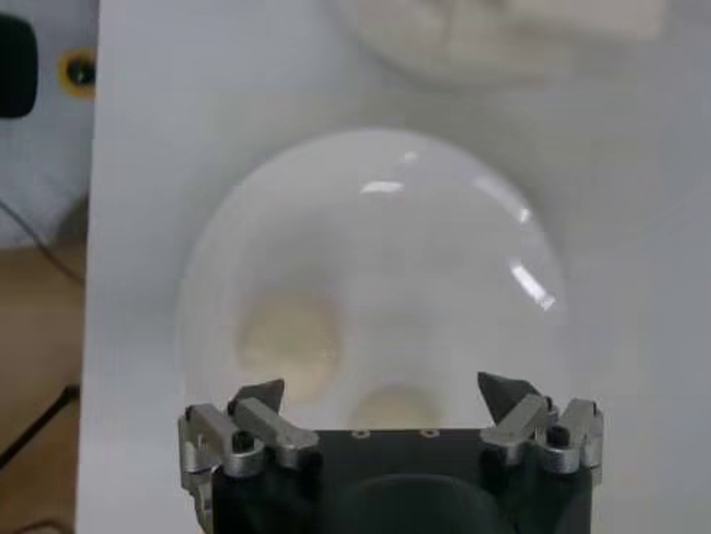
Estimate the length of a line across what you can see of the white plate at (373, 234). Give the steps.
True span ~ 30.6 cm
Opposite edges: (185, 281), (560, 276)
Apparent span = sqrt((560 - 185)**2 + (281 - 276)**2) = 375 px
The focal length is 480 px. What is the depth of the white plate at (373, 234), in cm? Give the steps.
Distance = focal length * true span / apparent span = 480 * 30.6 / 375 = 39.2 cm
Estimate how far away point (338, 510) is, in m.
0.130
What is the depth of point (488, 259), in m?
0.406
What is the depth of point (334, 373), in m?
0.389
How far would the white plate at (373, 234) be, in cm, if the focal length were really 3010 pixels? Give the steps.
Distance = focal length * true span / apparent span = 3010 * 30.6 / 375 = 245.6 cm
